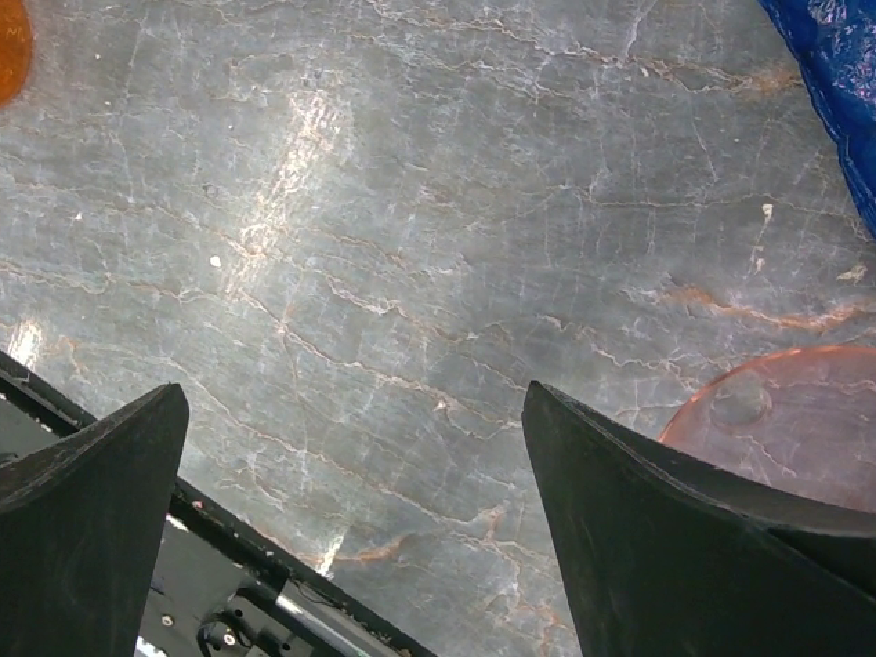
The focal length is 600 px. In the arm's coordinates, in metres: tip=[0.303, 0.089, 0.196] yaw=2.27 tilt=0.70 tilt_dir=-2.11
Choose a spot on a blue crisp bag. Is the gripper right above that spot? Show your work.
Blue crisp bag: pixel (869, 42)
Spot straight below the gripper: (447, 283)
Gap right in the picture ≈ 0.158 m
Gap up in the picture ≈ 0.102 m
Picture right, in the arm's axes = (cos(yaw), sin(yaw)) = (cos(2.27), sin(2.27)) = (-0.644, 0.765)
Picture up, in the arm's axes = (-sin(yaw), cos(yaw)) = (-0.765, -0.644)
Move = gap right × picture right + gap up × picture up = 0.158 × (-0.644, 0.765) + 0.102 × (-0.765, -0.644) = (-0.180, 0.055) m
New position = tip + move = (0.303, 0.089) + (-0.180, 0.055) = (0.123, 0.144) m
Distance to move = √((-0.180)² + 0.055²) = 0.188 m
Lined up (within 0.02 m)? 0.188 ≥ 0.02, so no
